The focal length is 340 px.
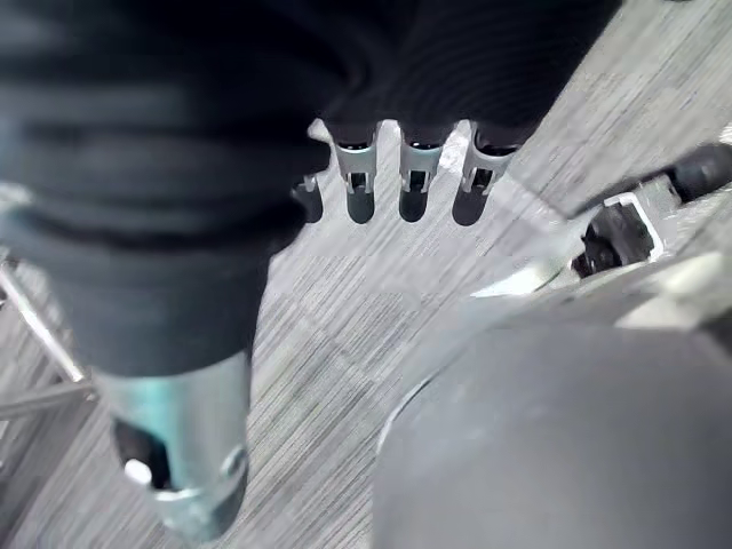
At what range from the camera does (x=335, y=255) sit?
66.7 cm

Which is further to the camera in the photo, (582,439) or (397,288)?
(397,288)

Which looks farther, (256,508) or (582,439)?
(256,508)

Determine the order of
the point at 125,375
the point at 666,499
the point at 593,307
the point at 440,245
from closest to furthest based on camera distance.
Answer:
the point at 125,375 → the point at 666,499 → the point at 593,307 → the point at 440,245

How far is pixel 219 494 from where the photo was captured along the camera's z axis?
0.256ft

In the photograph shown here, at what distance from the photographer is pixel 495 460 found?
0.13 meters

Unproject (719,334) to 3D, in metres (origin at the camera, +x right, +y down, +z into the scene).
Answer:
(0.114, 0.015, 0.106)

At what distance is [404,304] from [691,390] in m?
0.52

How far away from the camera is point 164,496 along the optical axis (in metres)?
0.07

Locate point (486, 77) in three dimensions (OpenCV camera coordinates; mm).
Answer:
(28, -45, 74)

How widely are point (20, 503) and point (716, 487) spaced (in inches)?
59.92

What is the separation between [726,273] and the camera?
12.8cm

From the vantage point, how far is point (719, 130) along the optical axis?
498 millimetres

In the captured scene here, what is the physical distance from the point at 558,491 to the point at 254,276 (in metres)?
0.11

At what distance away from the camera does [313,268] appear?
68.3 cm

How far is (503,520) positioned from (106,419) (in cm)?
103.5

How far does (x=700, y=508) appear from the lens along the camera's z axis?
0.08 metres

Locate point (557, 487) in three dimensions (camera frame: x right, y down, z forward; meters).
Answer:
(0.063, 0.063, 0.108)

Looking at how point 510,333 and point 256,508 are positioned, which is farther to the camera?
point 256,508

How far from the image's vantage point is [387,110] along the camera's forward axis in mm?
88

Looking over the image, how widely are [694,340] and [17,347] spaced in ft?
4.58

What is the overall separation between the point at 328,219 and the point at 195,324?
0.63 meters

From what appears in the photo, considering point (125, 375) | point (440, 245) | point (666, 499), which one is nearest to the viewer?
point (125, 375)
